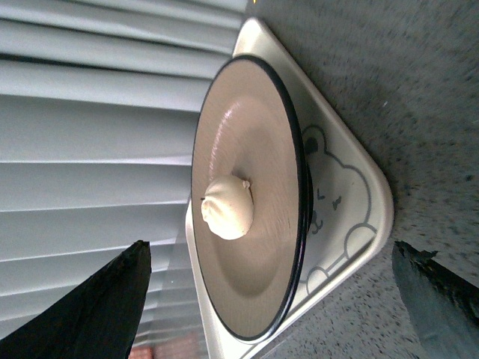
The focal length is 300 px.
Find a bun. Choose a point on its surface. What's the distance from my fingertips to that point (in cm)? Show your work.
Where the fingertips would meet: at (263, 250), depth ~ 10.0 cm
Bun: at (226, 207), depth ~ 24.0 cm
Forward = object depth - fingertip depth = 24.0 - 10.0 = 14.0 cm
Right of the fingertips ~ -1.9 cm
Down from the fingertips ~ -0.3 cm
Distance = sqrt(forward**2 + right**2 + down**2) = sqrt(14.0**2 + (-1.9)**2 + (-0.3)**2) = 14.1 cm
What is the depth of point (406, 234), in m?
0.145
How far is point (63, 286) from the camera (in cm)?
73.0
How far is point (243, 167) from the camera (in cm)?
27.0
